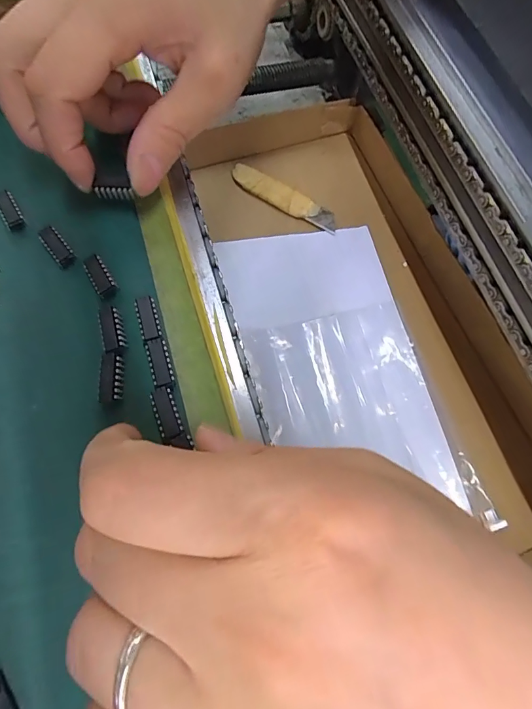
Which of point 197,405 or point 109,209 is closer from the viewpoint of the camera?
point 197,405

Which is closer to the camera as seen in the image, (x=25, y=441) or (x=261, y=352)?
(x=25, y=441)

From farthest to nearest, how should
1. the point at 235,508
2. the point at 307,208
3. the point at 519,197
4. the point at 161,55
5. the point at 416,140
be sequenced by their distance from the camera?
the point at 307,208 → the point at 416,140 → the point at 519,197 → the point at 161,55 → the point at 235,508

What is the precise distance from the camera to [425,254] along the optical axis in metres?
0.333

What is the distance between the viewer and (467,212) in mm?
251

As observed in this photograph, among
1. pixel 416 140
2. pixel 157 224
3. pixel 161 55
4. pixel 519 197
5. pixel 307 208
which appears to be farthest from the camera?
pixel 307 208

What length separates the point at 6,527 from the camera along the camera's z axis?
0.479 feet

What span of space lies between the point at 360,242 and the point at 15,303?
0.251 m

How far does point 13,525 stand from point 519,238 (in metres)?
0.270

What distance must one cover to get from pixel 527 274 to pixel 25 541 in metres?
0.259

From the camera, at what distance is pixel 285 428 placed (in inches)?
11.46

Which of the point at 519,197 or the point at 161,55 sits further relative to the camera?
the point at 519,197

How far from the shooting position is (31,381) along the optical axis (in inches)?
6.45

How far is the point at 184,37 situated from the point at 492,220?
7.26 inches

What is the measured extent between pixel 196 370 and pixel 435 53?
0.819ft

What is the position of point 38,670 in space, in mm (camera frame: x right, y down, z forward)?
(-73, 101, 135)

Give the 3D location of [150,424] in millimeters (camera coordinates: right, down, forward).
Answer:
(-44, 26, 154)

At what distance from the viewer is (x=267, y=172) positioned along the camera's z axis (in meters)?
0.334

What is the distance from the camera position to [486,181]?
23.2 centimetres

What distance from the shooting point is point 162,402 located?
0.153m

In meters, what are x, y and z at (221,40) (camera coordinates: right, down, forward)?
(-0.018, -0.122, 0.149)

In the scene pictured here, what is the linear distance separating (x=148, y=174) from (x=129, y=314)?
0.061 meters

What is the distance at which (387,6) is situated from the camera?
26.7 centimetres
